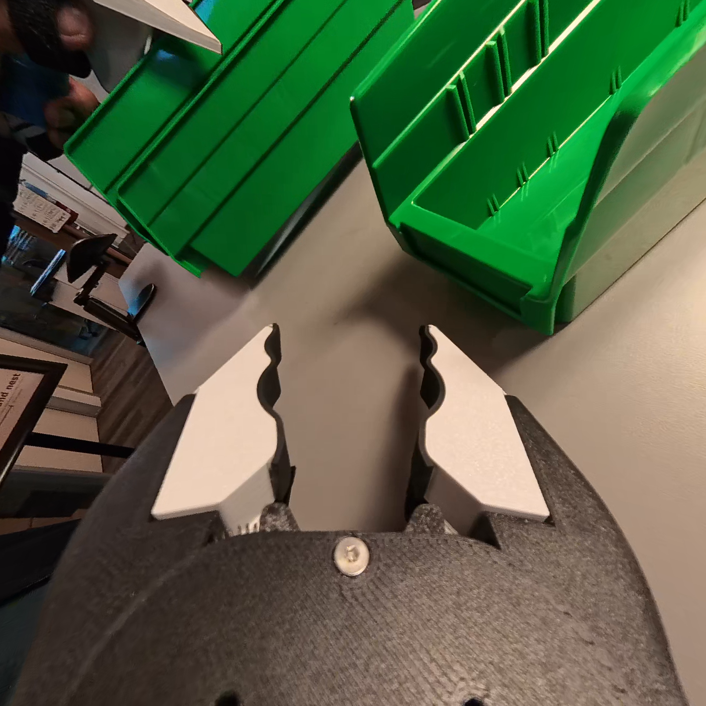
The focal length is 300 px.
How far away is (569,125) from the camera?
170mm

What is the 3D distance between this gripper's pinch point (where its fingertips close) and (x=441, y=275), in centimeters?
7.6

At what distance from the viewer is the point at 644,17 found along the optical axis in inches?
6.03

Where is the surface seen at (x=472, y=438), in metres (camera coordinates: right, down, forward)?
(0.031, 0.022, 0.078)

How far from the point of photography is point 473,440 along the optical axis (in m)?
0.077

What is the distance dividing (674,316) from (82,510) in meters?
2.783

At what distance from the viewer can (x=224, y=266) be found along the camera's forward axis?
0.251 meters

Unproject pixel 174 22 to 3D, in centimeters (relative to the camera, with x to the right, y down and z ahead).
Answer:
(-10.2, -18.8, 16.8)

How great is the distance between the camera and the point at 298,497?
17.9cm

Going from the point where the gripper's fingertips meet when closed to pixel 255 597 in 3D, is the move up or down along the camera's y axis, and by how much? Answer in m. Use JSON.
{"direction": "down", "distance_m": 0.052}

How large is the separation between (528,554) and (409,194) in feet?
0.508

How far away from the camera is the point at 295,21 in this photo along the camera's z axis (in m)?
0.188

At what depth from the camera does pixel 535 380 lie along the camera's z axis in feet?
0.443

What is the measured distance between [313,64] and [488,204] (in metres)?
0.157

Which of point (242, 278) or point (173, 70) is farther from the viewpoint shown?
point (242, 278)

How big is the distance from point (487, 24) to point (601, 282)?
0.393ft

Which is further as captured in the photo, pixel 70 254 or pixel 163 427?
pixel 70 254

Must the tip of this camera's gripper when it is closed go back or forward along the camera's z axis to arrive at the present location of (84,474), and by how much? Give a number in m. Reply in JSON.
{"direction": "forward", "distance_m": 1.865}

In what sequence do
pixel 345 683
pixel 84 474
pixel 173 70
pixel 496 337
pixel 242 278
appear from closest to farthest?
pixel 345 683, pixel 496 337, pixel 173 70, pixel 242 278, pixel 84 474

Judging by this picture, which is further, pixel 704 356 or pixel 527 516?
pixel 704 356

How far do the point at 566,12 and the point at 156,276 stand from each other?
590mm

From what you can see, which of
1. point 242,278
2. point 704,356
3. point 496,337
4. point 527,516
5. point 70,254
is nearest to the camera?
point 527,516

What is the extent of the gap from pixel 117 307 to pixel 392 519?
4198 millimetres

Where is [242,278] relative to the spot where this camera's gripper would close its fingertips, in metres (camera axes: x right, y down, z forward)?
(-0.125, -0.071, 0.187)

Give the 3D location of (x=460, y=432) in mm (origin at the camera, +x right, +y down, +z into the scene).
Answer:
(29, 21, 79)

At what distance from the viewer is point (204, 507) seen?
0.061 metres

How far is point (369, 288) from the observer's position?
21.9 centimetres
